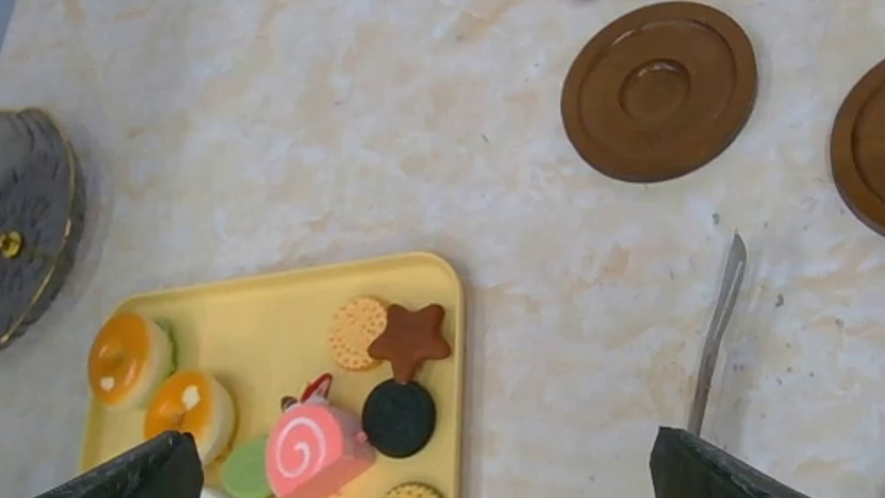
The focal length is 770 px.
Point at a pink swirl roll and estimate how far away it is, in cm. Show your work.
Position in the image: (320, 452)
Edges: (268, 479), (357, 420)
Size in pixels = √((357 − 268)² + (479 − 420)²) = 107 px
Actual size ≈ 6.3 cm
Distance from the camera = focal length × actual size ÷ size in pixels = 770 × 6.3 ÷ 107 = 45.3 cm
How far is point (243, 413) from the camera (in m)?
0.517
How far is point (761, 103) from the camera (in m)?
0.415
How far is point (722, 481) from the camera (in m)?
0.116
